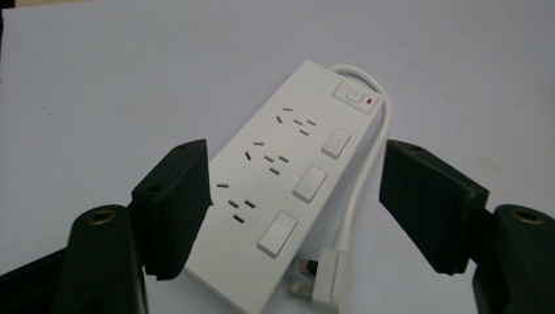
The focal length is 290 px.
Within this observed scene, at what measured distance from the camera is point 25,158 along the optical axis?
0.219 m

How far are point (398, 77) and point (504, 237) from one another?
0.281 metres

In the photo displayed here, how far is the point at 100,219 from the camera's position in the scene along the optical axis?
69 millimetres

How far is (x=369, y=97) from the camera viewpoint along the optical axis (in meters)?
0.255

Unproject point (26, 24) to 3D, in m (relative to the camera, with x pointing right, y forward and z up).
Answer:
(-0.264, 0.297, 0.140)

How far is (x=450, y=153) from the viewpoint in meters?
0.261

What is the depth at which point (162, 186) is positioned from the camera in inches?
2.89

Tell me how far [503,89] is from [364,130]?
0.681 ft

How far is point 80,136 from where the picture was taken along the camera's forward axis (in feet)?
0.769

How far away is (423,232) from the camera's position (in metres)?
0.084

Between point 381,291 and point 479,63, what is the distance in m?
0.307

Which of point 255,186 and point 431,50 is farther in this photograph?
point 431,50

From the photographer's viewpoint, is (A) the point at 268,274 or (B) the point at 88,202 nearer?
(A) the point at 268,274

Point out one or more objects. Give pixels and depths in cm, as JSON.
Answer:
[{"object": "white plug", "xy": [327, 278], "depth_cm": 16.3}]

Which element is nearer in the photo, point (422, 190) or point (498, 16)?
point (422, 190)

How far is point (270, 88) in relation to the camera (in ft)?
0.934

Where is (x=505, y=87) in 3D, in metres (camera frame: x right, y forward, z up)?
(0.261, 0.322, 0.081)

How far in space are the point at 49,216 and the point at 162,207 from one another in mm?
188
